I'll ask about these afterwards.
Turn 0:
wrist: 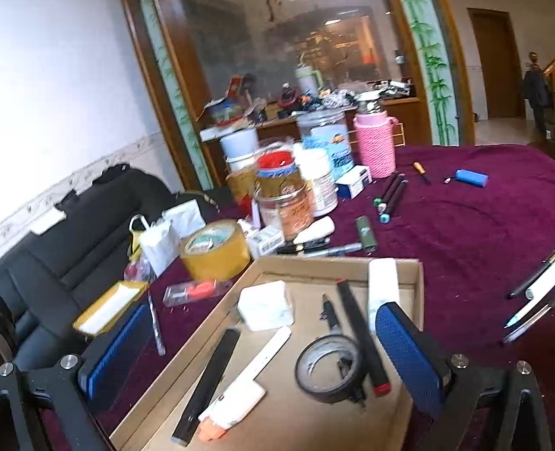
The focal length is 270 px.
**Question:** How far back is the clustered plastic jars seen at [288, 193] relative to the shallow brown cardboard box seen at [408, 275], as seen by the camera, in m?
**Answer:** 0.14 meters

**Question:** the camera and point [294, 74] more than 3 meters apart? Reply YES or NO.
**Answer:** NO

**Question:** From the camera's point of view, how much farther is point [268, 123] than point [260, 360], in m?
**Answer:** 1.08 meters

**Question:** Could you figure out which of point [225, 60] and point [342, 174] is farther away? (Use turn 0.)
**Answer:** point [225, 60]

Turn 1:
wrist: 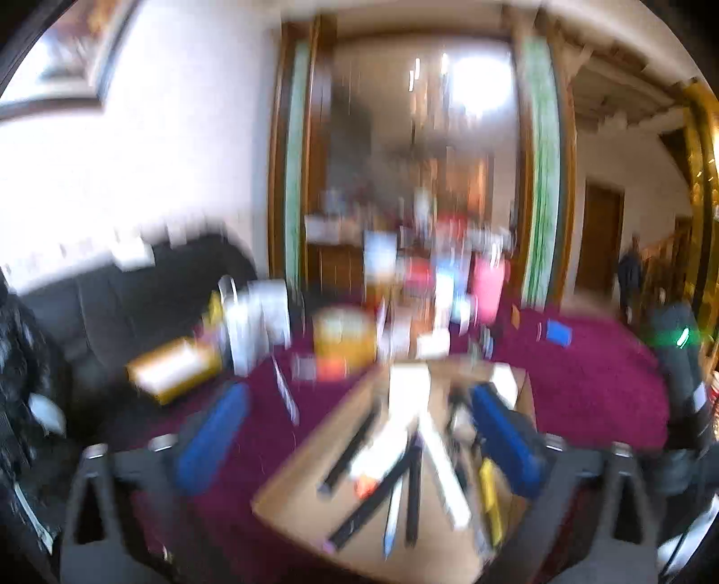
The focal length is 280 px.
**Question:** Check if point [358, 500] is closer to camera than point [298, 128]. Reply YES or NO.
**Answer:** YES

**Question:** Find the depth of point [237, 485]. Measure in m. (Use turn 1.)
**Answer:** 0.21 meters

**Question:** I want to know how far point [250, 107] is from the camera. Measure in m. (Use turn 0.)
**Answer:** 1.45 meters

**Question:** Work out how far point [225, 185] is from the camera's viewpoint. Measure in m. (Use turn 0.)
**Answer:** 1.49 meters

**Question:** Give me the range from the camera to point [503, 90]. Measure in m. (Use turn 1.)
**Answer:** 1.05 meters

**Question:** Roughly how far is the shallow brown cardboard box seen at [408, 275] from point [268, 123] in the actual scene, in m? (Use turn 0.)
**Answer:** 1.23 meters

